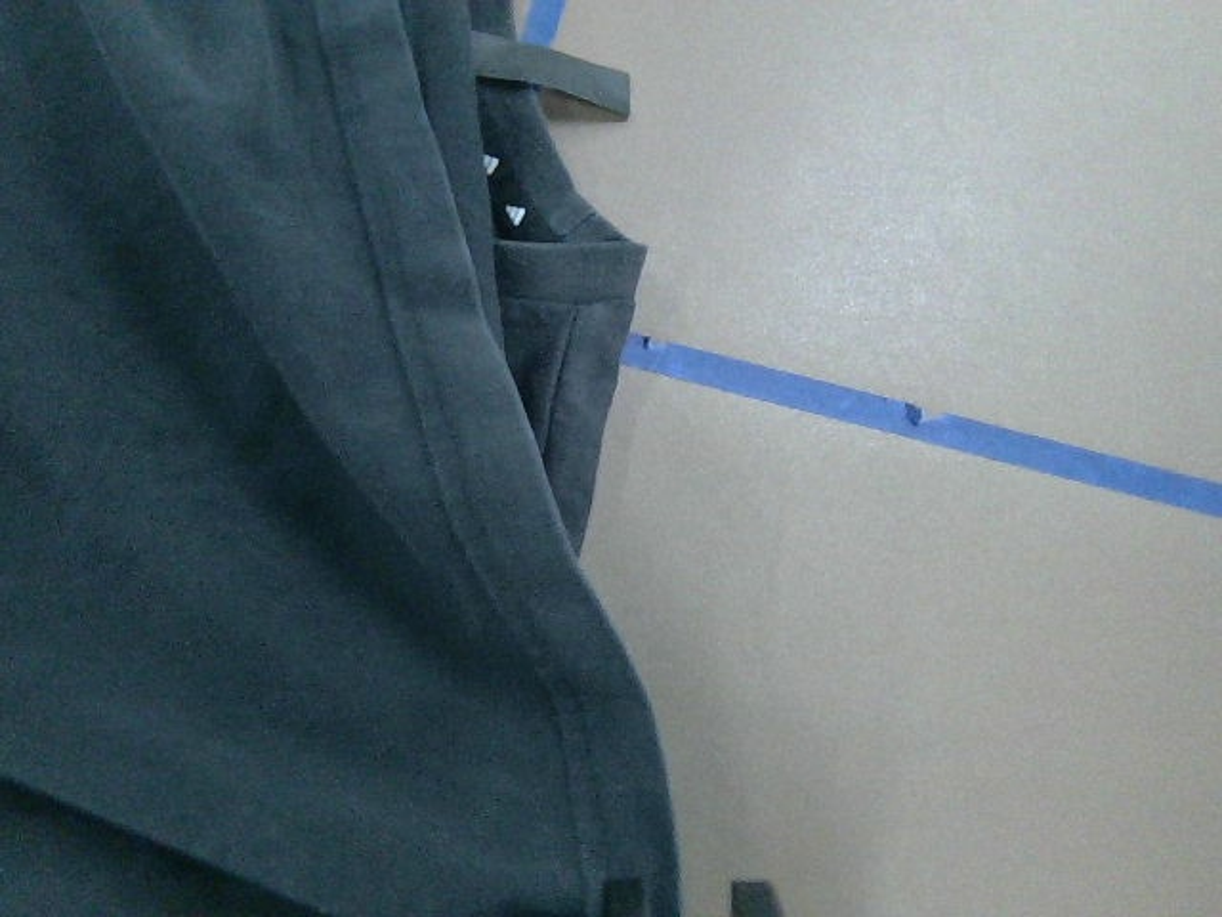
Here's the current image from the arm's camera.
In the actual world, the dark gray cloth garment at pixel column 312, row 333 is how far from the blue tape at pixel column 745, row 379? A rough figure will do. I'd say 11 cm.
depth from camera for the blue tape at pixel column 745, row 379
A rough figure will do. Somewhere near 24 cm.
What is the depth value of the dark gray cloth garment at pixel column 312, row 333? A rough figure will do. Around 22 cm.
